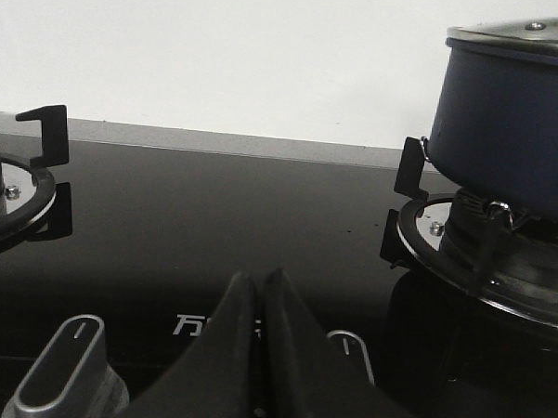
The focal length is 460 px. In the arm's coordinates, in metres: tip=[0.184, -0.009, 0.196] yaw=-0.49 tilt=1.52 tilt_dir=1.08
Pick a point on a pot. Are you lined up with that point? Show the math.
Pot: pixel (502, 122)
Going straight down, the gripper lands: below the image
Offset right in the image ≈ 0.131 m
Offset up in the image ≈ 0.146 m
Image right, in the arm's axes = (cos(yaw), sin(yaw)) = (cos(-0.49), sin(-0.49)) = (0.882, -0.471)
Image up, in the arm's axes = (-sin(yaw), cos(yaw)) = (0.471, 0.882)
Move = offset right * image right + offset up * image up = 0.131 * (0.882, -0.471) + 0.146 * (0.471, 0.882) = (0.184, 0.067) m
Goal = tip + move = (0.184, -0.009) + (0.184, 0.067) = (0.368, 0.058) m
Distance to move = sqrt(0.184^2 + 0.067^2) = 0.196 m
Lined up (within 0.02 m)? 0.196 >= 0.02, so no
